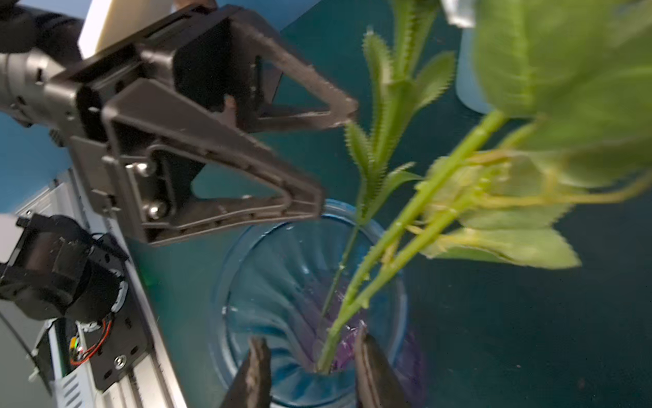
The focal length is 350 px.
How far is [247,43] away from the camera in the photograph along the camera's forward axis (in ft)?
0.553

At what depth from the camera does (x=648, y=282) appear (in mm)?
352

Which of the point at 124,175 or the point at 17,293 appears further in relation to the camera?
the point at 17,293

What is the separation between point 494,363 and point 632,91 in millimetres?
318

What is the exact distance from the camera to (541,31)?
0.086m

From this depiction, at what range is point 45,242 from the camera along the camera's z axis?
35.1 centimetres

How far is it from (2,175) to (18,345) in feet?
1.050

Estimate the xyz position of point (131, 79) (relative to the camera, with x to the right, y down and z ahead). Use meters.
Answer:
(-0.084, -0.050, 0.140)

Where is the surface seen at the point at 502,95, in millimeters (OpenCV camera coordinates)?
(50, -30, 101)

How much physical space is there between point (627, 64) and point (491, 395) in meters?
0.321

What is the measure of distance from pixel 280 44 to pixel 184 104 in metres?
0.064

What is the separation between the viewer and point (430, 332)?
1.206 ft

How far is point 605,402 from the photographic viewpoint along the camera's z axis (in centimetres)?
31.6

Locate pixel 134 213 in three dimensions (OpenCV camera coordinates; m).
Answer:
(-0.089, 0.003, 0.156)

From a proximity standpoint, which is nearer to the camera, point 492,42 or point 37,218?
point 492,42

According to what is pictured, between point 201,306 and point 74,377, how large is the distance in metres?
0.166

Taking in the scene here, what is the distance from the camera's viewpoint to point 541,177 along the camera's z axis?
0.110 meters

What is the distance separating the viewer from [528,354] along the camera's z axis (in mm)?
343

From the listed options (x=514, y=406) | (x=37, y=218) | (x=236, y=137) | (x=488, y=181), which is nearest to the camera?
(x=488, y=181)

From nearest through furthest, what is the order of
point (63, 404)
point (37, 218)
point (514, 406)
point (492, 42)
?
1. point (492, 42)
2. point (514, 406)
3. point (37, 218)
4. point (63, 404)

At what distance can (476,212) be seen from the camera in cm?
13.2

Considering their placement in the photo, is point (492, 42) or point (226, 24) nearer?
point (492, 42)

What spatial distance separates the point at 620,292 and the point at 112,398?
0.532 m
